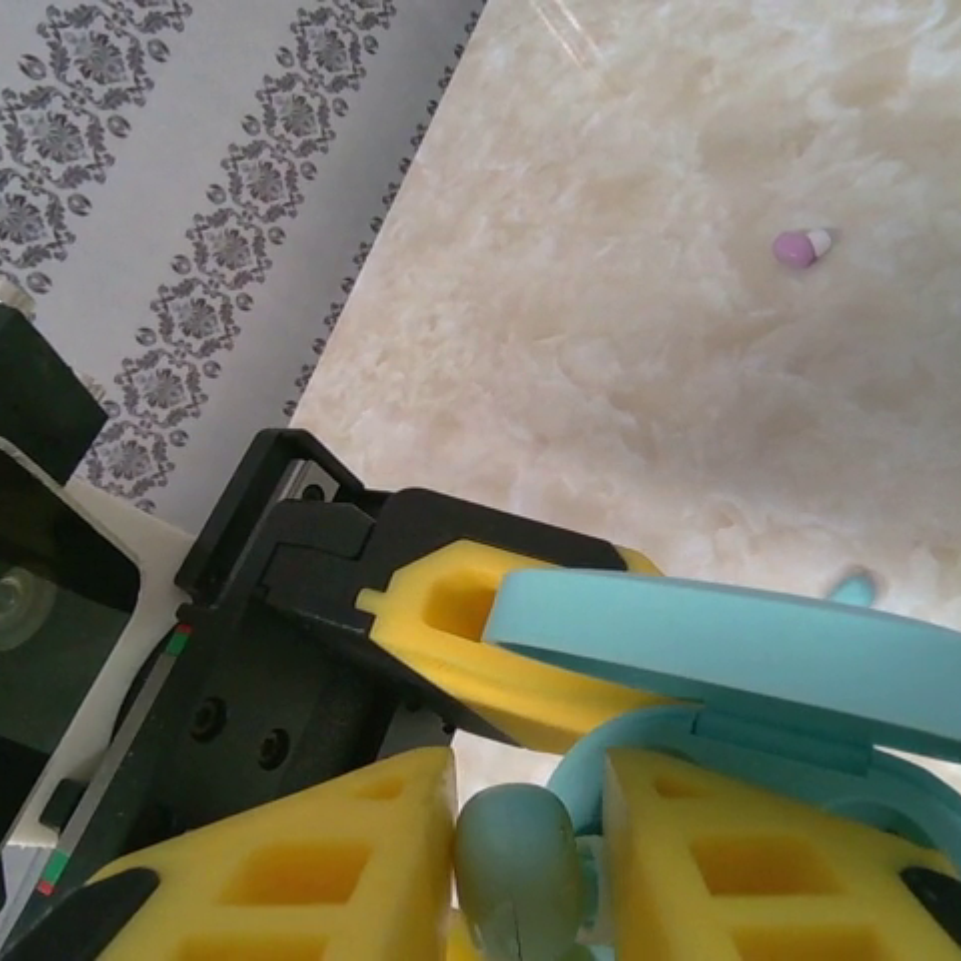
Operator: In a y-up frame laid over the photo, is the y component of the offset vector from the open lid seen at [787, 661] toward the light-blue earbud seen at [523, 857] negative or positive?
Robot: Negative
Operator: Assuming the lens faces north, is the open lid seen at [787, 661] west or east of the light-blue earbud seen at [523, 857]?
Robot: East
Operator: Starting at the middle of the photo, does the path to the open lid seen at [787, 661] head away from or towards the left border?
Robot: Away from
